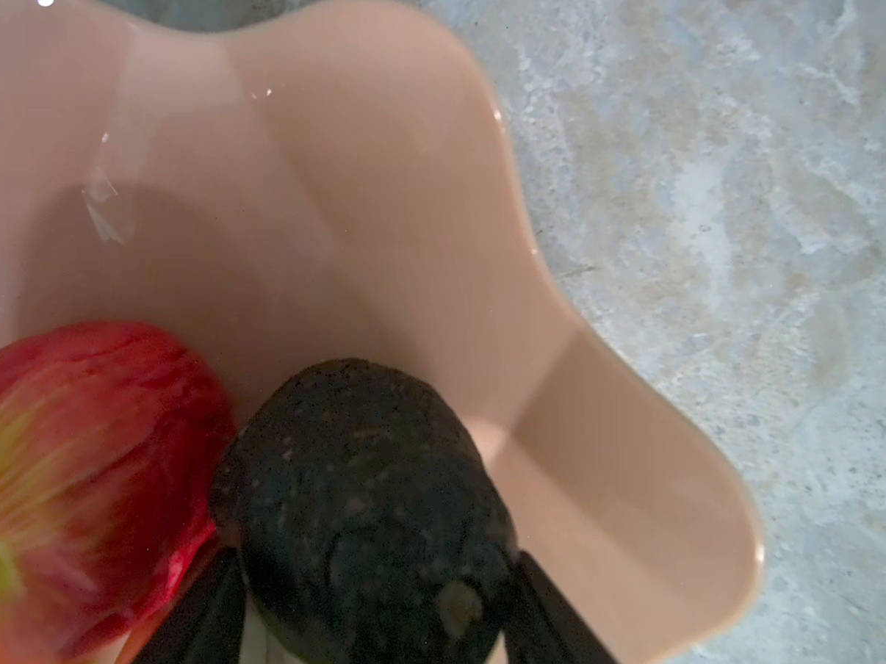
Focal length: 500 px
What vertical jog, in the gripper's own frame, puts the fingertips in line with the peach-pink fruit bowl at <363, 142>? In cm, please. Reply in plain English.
The gripper's vertical error to the peach-pink fruit bowl at <363, 142>, expressed in its own frame, is 6.8 cm up.

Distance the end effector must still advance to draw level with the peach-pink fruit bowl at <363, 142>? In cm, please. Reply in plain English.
The forward distance from the fingertips along the tool axis to the peach-pink fruit bowl at <363, 142> is 3.9 cm.

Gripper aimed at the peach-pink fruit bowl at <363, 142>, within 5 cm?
no

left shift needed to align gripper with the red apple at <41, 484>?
yes

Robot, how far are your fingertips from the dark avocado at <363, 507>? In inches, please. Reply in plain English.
Measured at the fingertips, my distance to the dark avocado at <363, 507> is 1.0 in.

